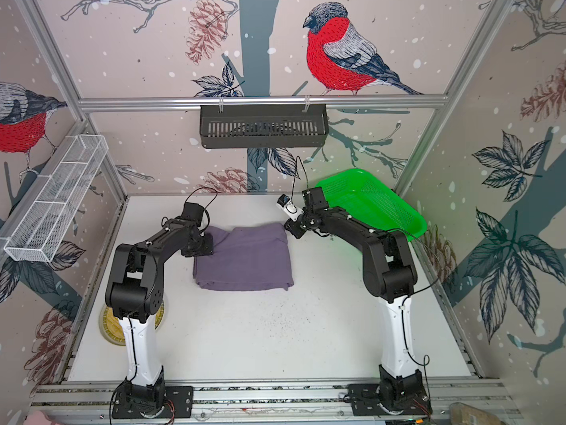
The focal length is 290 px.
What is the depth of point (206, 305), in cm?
92.8
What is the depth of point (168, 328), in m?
0.888
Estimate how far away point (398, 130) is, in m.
1.063
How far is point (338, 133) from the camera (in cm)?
108.6
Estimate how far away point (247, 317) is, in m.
0.899
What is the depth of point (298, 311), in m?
0.913
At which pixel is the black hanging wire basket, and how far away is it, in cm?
(221, 126), 97.4 cm
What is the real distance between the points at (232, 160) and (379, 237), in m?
0.698
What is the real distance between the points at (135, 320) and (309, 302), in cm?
56.5
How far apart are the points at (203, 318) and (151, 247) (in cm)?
40.3
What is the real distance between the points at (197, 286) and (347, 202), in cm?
70.0
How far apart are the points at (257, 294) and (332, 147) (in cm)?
63.2
